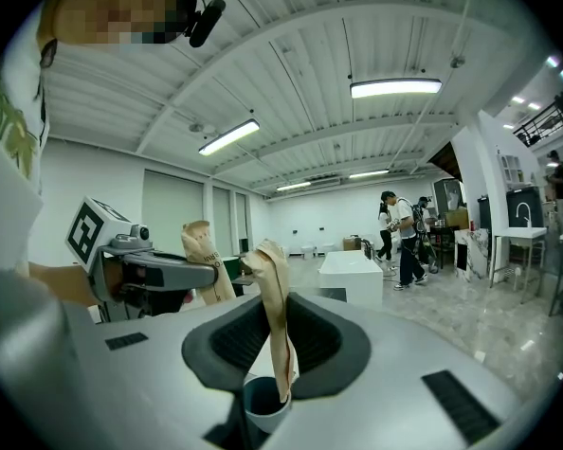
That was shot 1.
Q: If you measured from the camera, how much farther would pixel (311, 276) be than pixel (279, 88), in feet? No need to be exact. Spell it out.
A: seven feet
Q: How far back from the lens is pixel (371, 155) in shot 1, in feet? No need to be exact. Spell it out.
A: twelve feet
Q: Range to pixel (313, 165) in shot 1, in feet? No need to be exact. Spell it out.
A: fourteen feet
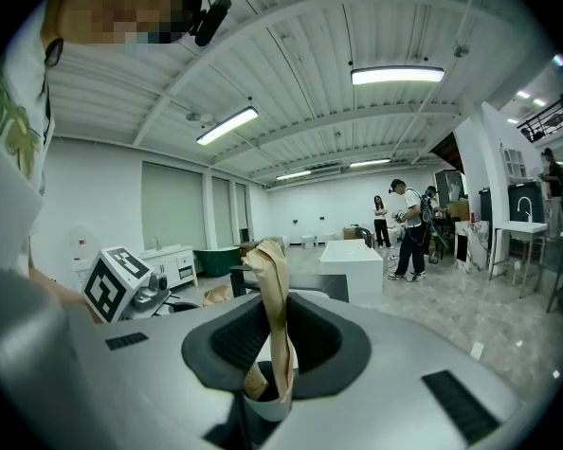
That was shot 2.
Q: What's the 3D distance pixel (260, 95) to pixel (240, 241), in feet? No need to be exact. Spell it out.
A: fourteen feet
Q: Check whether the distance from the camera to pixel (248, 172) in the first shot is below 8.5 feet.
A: no
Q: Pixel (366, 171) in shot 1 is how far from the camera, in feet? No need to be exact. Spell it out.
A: fourteen feet
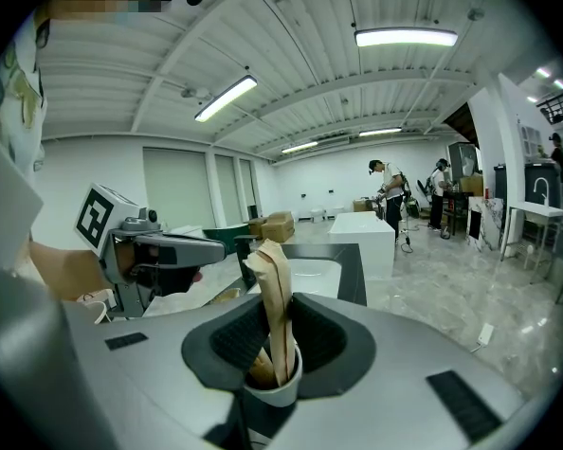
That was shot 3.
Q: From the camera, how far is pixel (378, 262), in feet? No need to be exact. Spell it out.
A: five feet
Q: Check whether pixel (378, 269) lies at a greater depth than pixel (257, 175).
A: no
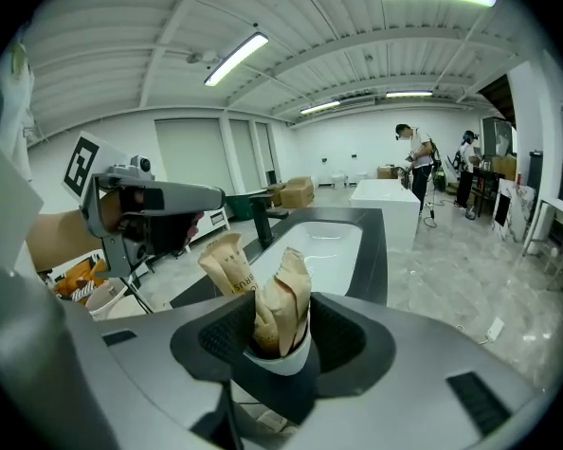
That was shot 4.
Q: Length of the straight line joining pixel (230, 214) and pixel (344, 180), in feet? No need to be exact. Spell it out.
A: fourteen feet
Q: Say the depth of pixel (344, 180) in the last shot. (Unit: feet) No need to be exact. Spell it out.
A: sixteen feet
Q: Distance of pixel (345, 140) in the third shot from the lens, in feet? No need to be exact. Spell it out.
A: fourteen feet
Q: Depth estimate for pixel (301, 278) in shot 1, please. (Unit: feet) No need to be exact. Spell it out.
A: twelve feet
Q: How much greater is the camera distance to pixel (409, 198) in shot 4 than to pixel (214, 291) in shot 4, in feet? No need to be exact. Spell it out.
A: three feet
